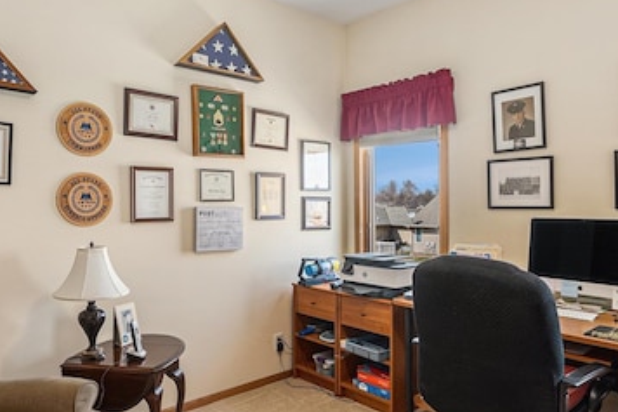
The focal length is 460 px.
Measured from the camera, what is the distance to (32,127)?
7.59 ft

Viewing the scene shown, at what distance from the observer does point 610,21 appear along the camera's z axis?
253cm

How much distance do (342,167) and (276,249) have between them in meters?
0.97

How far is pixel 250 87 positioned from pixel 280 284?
144cm

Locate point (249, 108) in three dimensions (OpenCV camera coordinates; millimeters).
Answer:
(-429, -681, 3221)

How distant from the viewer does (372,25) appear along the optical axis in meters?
3.71

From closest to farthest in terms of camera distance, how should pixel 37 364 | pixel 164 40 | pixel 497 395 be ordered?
pixel 497 395, pixel 37 364, pixel 164 40

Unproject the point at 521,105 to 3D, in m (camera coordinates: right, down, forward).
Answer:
(1.29, -0.61, 2.86)

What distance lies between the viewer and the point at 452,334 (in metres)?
1.79

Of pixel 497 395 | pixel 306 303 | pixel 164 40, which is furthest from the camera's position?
pixel 306 303

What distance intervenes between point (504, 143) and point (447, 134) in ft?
1.35

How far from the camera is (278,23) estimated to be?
3419mm

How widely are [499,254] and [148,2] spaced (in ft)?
8.71

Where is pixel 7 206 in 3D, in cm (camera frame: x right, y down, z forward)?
(-151, 0, 223)

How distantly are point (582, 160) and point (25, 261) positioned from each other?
3047 millimetres

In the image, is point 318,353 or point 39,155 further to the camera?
point 318,353

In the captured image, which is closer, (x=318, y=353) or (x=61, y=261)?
(x=61, y=261)

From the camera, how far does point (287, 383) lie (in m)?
3.33

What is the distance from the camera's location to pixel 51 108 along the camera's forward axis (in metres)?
2.38

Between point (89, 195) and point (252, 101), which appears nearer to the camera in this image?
point (89, 195)

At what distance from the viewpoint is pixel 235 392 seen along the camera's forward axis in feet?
10.2

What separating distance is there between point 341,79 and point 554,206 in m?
1.96

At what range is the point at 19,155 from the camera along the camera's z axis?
2.27 metres
